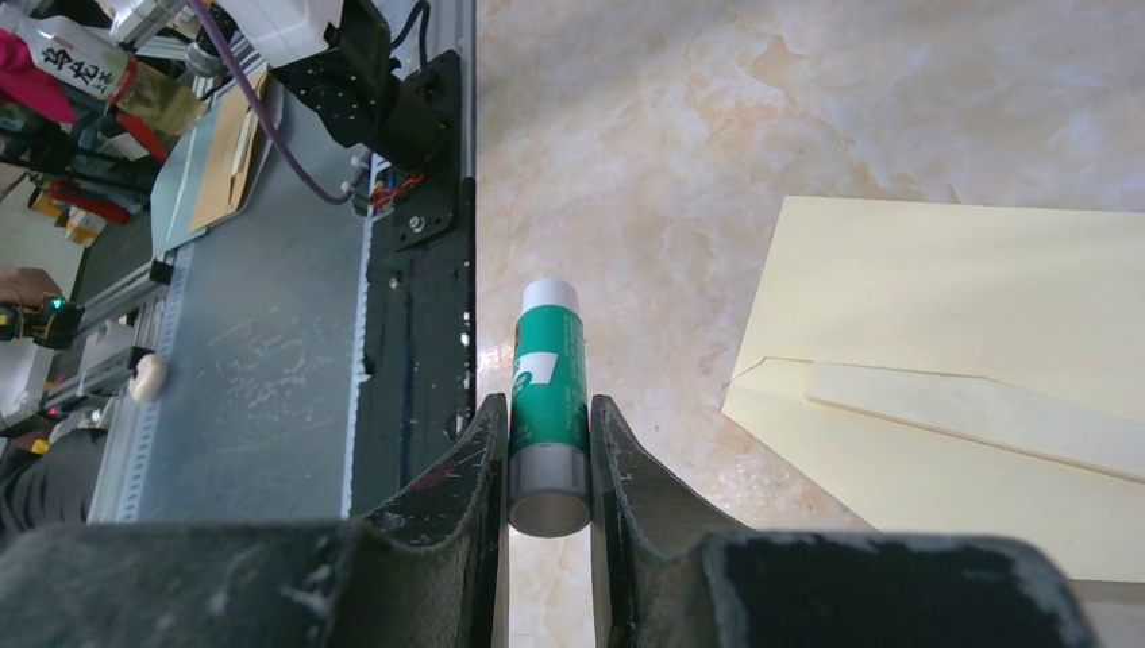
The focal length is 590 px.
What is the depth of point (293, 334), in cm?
55.5
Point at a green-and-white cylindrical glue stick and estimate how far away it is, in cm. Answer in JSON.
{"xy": [550, 498], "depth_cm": 11.8}
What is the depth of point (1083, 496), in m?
0.22
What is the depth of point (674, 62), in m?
0.41
